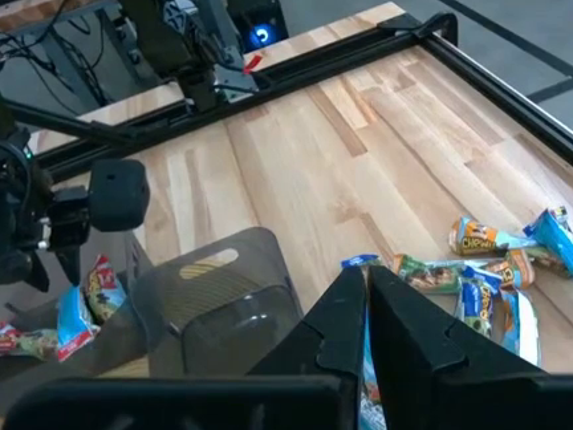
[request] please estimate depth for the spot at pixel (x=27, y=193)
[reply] About 315 millimetres.
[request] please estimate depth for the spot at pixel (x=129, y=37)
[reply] About 2657 millimetres.
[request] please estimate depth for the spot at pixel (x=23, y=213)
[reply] About 304 millimetres.
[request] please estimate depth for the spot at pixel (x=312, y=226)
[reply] About 501 millimetres.
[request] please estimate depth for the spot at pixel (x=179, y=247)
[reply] About 536 millimetres.
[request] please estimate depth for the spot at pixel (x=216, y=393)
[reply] About 35 millimetres.
